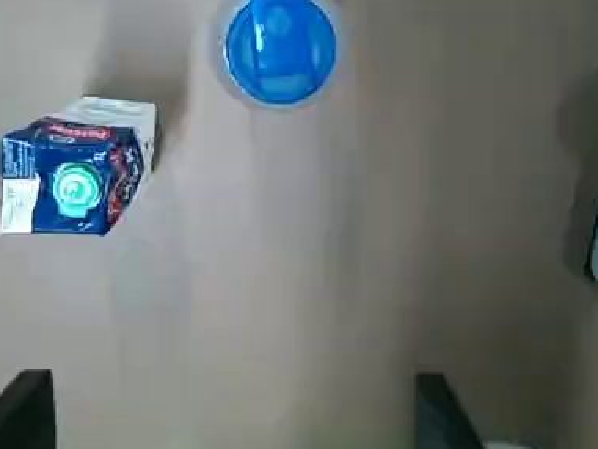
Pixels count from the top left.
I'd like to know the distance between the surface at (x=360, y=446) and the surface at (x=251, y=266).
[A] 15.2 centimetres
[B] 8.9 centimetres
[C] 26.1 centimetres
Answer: C
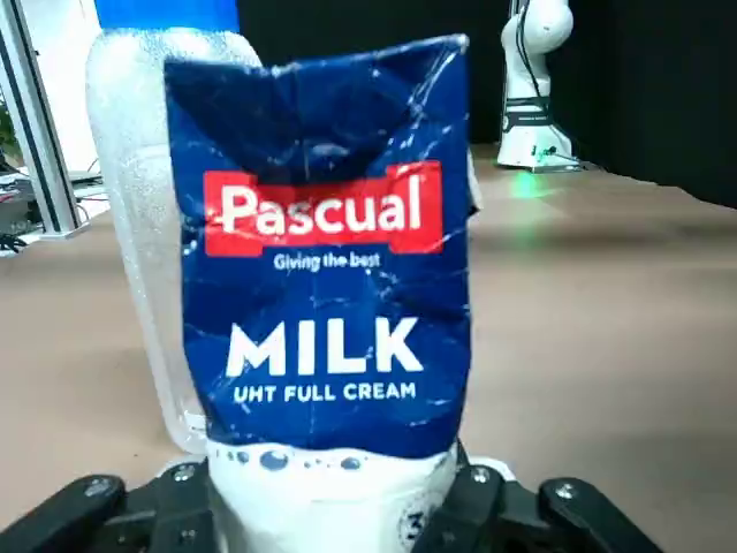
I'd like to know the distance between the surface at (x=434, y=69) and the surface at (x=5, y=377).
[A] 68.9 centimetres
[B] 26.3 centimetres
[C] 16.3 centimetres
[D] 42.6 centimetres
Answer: D
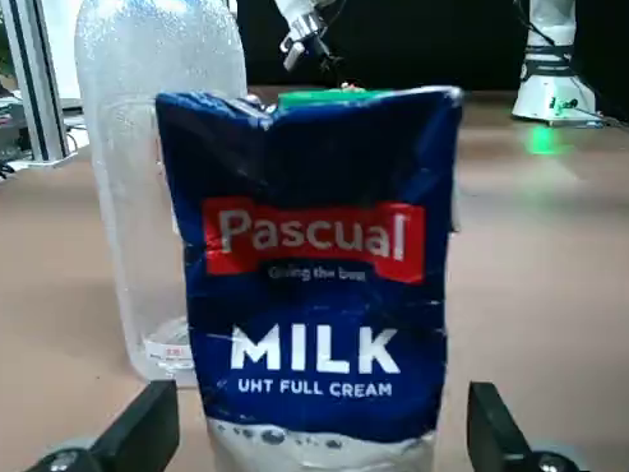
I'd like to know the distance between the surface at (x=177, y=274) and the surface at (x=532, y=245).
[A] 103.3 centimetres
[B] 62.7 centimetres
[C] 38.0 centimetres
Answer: C
